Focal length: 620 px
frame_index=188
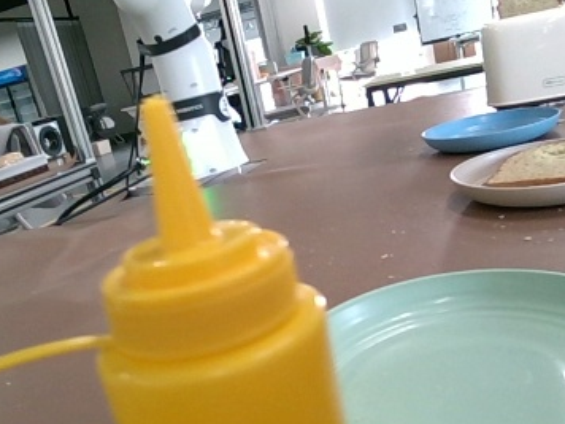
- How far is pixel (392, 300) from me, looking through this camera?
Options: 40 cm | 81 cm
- 40 cm
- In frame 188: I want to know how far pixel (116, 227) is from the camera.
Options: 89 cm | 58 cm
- 89 cm
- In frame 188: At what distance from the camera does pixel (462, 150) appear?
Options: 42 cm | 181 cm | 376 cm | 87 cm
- 87 cm
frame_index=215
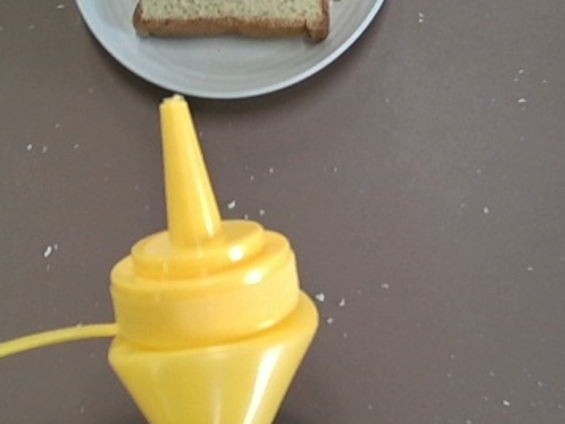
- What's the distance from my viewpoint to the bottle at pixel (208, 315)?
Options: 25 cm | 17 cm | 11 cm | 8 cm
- 11 cm
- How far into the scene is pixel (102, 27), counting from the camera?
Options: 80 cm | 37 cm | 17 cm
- 37 cm
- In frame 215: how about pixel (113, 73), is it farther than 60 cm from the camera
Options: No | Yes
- No
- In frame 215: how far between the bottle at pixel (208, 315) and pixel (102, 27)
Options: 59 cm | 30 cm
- 30 cm
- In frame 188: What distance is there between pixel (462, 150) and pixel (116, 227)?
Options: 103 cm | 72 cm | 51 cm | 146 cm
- 51 cm
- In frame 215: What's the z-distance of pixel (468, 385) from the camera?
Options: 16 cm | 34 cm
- 34 cm
